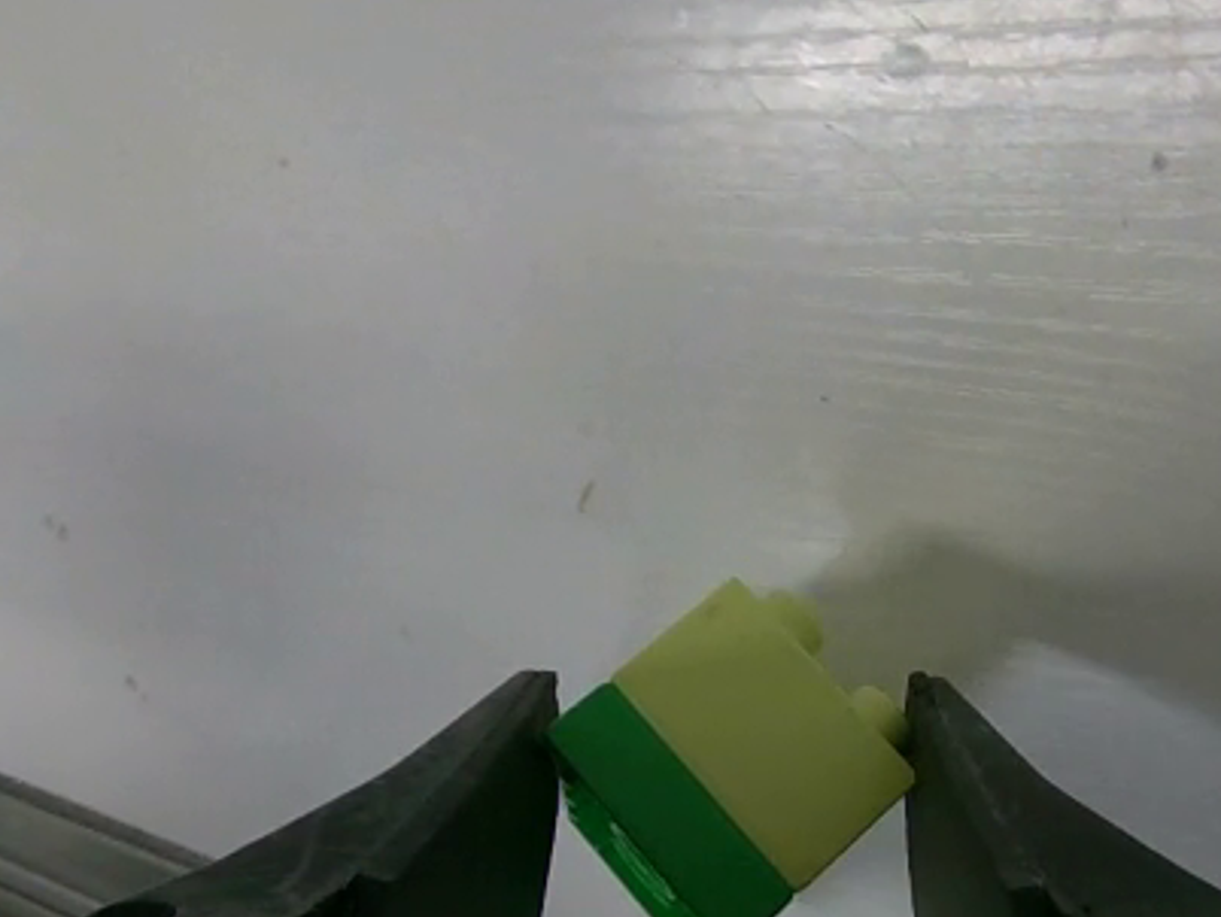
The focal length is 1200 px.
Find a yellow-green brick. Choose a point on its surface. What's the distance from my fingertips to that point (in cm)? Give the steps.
Where the fingertips would meet: pixel (729, 706), depth ≈ 14.9 cm
Yellow-green brick: pixel (800, 760), depth ≈ 13.1 cm
Forward = object depth - fingertip depth = 13.1 - 14.9 = -1.8 cm
Right of the fingertips ≈ 0.8 cm
Down from the fingertips ≈ 0.4 cm
Straight-line distance = sqrt(forward^2 + right^2 + down^2) = sqrt((-1.8)^2 + 0.8^2 + 0.4^2) = 2.0 cm
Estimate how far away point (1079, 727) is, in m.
0.160
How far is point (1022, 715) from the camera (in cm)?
16.4
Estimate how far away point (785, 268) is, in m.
0.160
